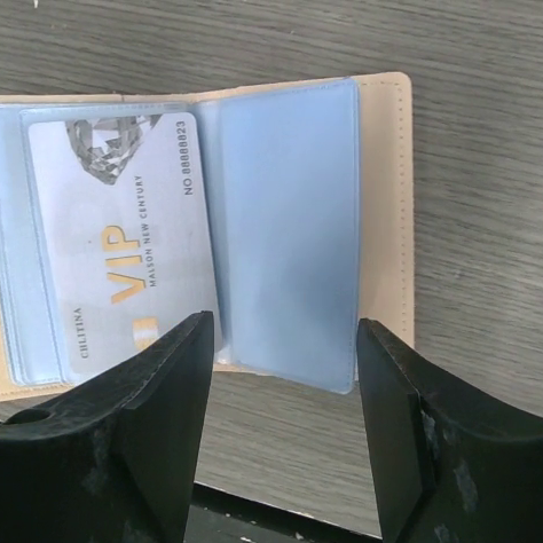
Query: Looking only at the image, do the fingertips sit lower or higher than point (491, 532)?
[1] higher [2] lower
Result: 1
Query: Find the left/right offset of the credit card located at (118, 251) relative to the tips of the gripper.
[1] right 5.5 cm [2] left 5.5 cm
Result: 2
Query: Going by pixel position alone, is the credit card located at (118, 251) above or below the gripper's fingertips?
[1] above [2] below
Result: 1
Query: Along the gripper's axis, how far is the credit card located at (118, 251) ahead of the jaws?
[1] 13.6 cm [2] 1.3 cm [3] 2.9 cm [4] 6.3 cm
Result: 3
